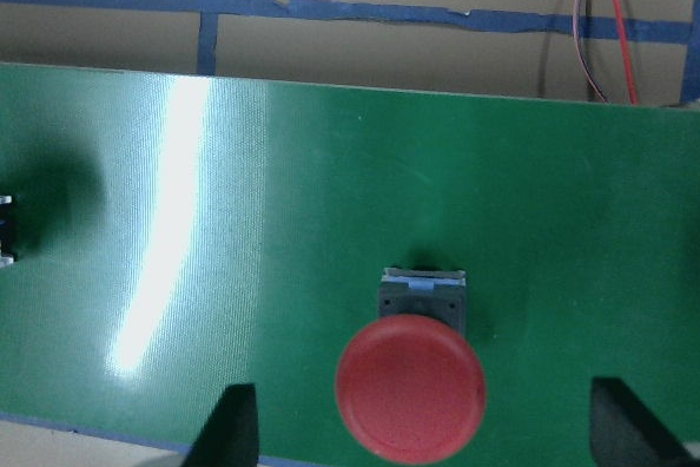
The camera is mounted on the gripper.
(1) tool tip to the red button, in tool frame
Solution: Left by 0.003 m, up by 0.001 m, forward by 0.005 m.
